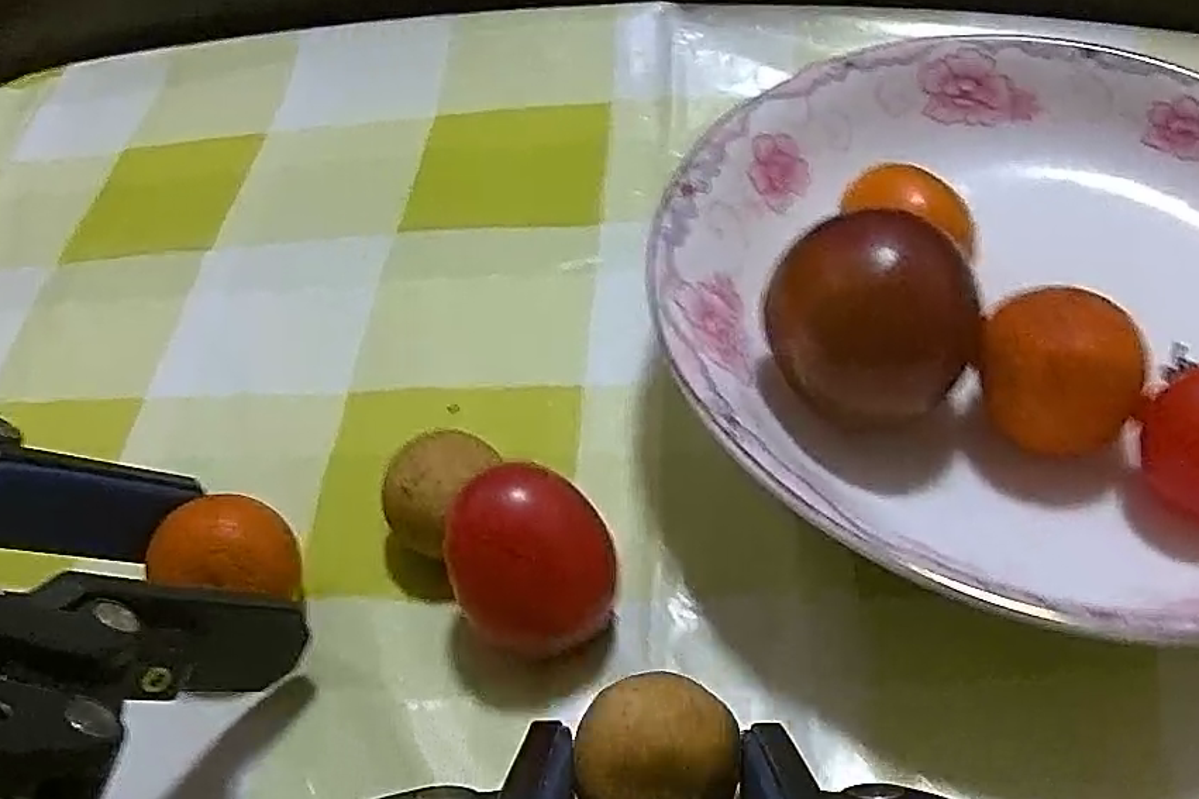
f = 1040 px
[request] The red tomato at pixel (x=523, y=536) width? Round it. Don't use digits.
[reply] Three centimetres
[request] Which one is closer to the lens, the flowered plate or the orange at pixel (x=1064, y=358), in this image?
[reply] The orange
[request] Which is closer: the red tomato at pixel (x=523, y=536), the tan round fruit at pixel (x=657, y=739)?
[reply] The tan round fruit
